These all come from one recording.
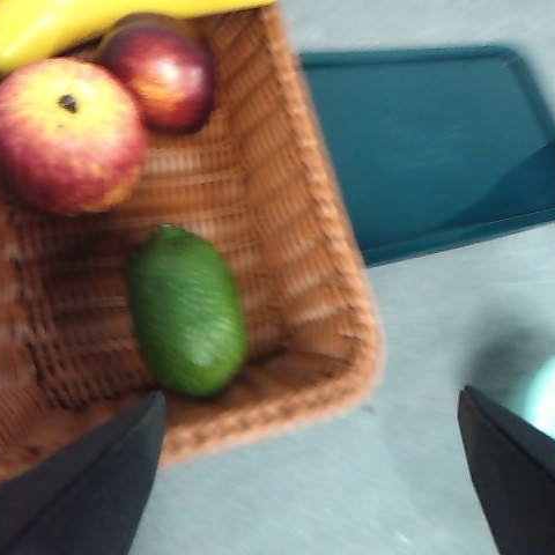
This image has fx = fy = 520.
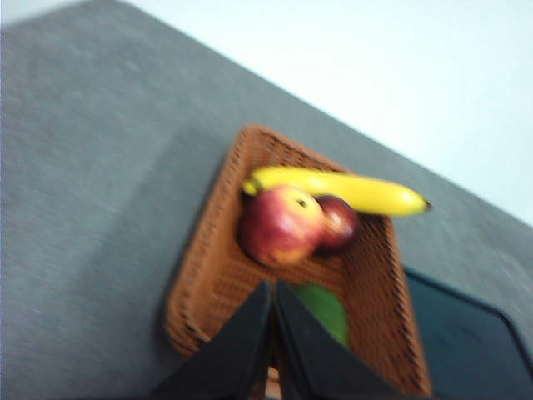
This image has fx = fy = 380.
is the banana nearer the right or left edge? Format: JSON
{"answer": "right"}
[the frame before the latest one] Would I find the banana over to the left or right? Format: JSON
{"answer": "left"}
